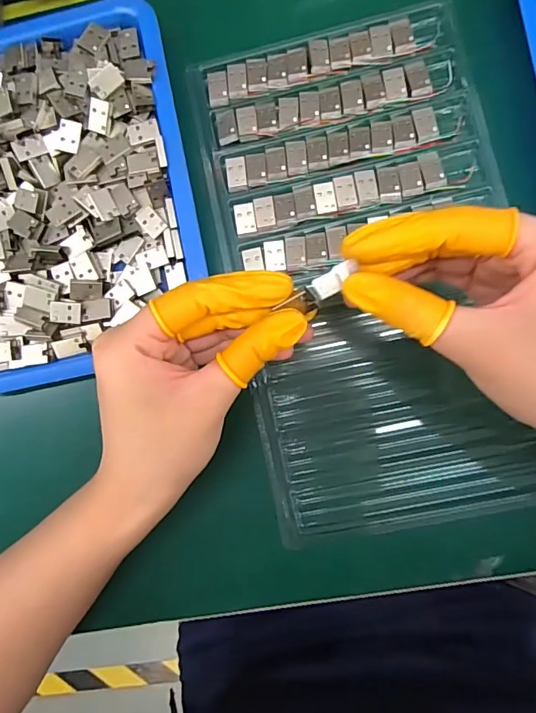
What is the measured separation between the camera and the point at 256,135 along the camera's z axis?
0.274m

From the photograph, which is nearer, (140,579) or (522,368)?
(522,368)

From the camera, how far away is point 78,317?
0.860ft

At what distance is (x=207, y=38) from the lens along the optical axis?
285 mm

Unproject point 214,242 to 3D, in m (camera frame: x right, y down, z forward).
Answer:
(-0.033, -0.070, 0.282)

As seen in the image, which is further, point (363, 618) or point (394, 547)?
point (363, 618)

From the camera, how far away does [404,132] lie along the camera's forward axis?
0.270 meters

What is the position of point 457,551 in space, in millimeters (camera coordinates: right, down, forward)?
(104, 107, 280)

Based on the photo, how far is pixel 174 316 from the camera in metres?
0.197

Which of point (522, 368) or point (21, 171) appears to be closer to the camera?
point (522, 368)

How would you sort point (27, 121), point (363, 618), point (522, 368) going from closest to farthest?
point (522, 368), point (27, 121), point (363, 618)

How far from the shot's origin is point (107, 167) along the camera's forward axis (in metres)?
0.259

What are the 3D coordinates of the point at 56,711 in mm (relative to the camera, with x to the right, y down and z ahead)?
(-446, 736, 1030)

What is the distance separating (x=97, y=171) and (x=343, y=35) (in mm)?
169

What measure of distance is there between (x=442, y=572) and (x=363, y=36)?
312 mm

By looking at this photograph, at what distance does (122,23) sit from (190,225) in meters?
0.133

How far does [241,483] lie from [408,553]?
0.330 ft

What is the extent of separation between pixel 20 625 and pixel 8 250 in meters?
0.196

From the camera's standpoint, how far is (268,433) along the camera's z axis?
0.916ft

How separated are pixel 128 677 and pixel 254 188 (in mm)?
1172

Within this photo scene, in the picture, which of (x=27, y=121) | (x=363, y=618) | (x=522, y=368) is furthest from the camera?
(x=363, y=618)

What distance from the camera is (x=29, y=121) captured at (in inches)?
10.02

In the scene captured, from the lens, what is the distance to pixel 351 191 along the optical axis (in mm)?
271
